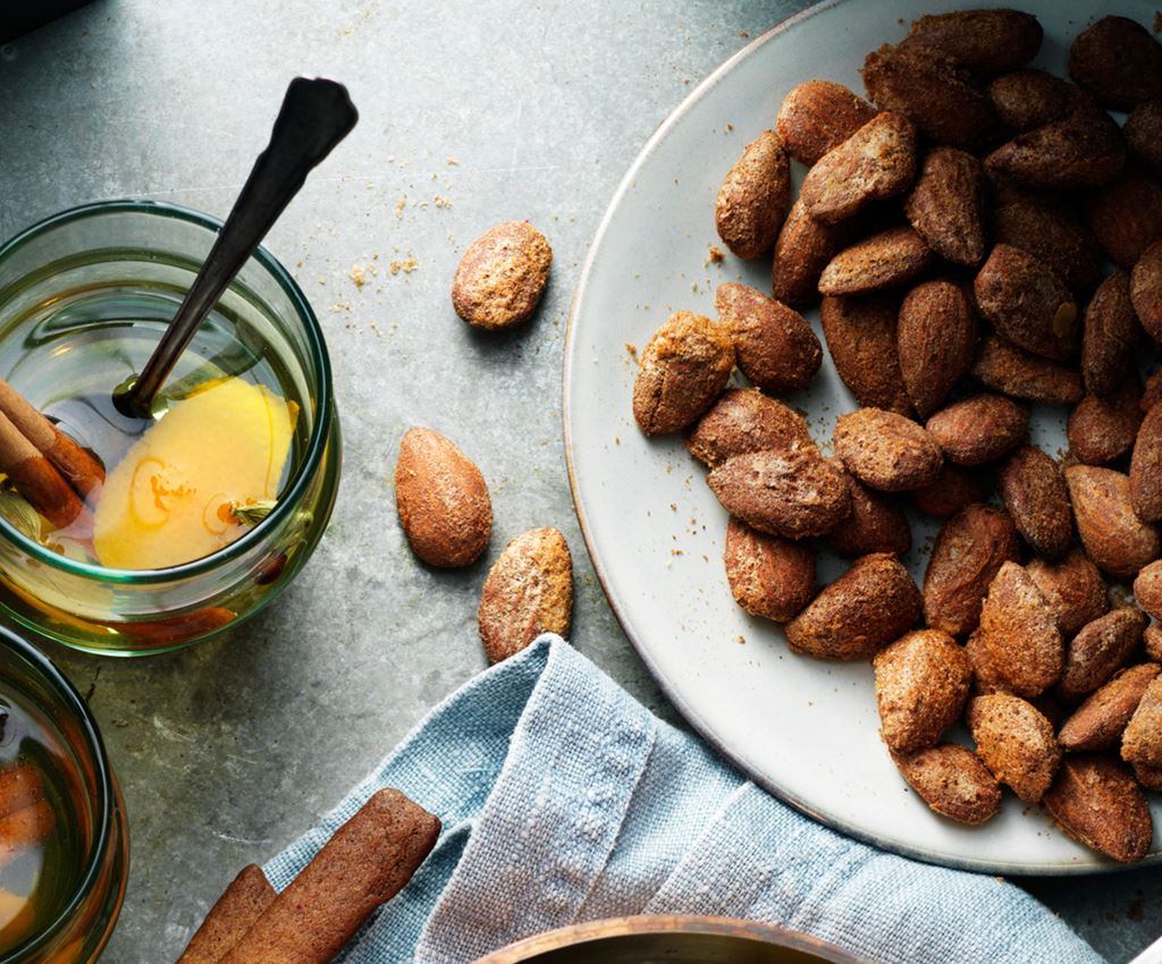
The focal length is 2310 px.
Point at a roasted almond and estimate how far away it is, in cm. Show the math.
Pixel: (783, 491)
Opposite edges: (707, 479), (850, 501)
Size in the image = √((850 - 707)² + (501 - 479)²) = 145 px
Real size ≈ 2.6 cm
Depth = focal length × real size / size in the image = 2310 × 2.6 / 145 = 41.4 cm
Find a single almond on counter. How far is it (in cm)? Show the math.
Pixel: (440, 500)
Opposite edges: (418, 429), (463, 565)
Size in the image = √((463 - 418)² + (565 - 429)²) = 143 px
Real size ≈ 2.6 cm
Depth = focal length × real size / size in the image = 2310 × 2.6 / 143 = 42.0 cm
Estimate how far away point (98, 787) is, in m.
0.380
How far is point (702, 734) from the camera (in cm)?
41.5
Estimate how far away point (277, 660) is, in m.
0.429
